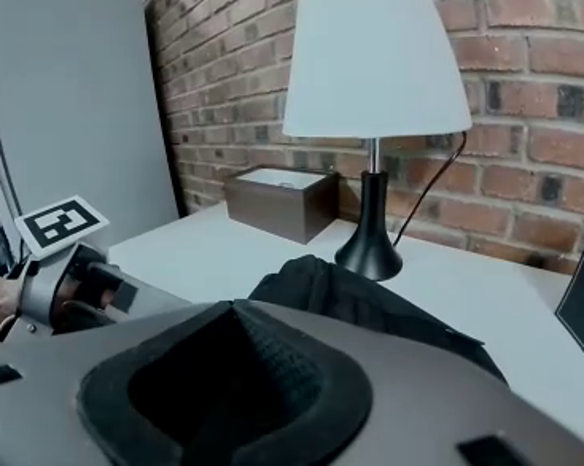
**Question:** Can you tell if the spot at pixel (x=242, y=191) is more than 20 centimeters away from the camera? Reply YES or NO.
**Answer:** YES

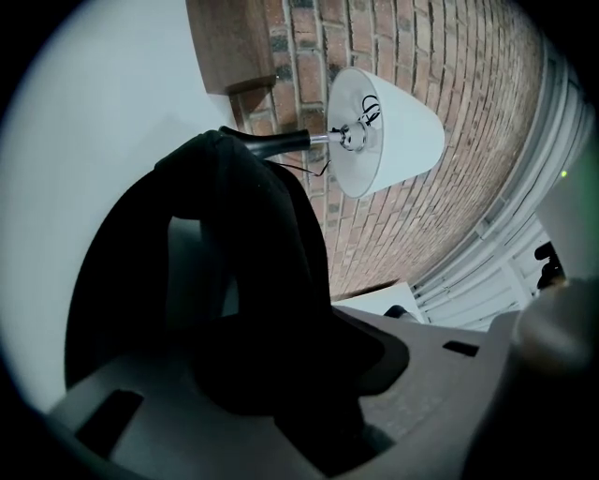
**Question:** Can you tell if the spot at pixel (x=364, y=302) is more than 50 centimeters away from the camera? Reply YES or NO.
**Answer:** YES

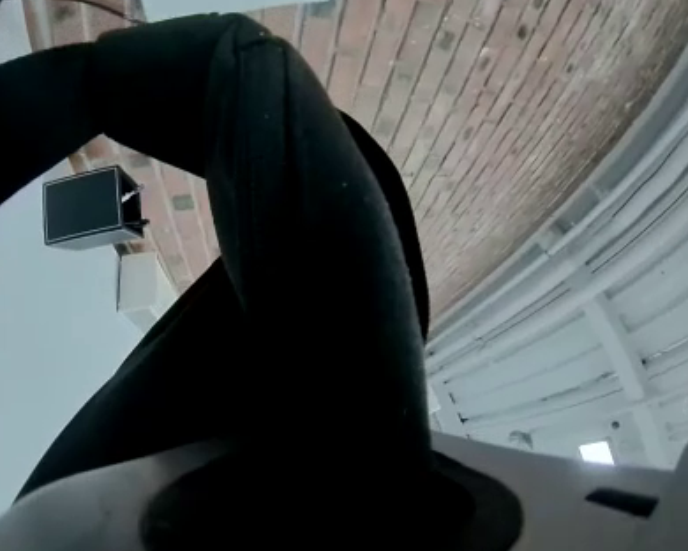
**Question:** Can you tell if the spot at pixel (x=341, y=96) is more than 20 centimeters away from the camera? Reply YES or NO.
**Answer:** YES

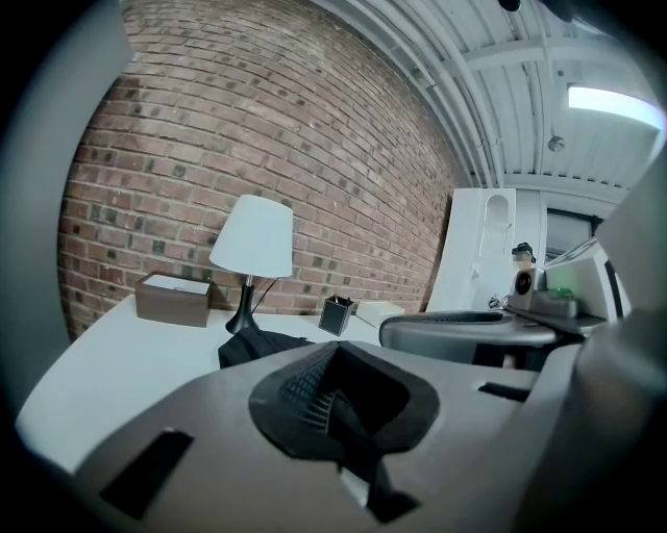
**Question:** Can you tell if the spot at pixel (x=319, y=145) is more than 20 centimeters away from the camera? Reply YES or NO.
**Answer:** YES

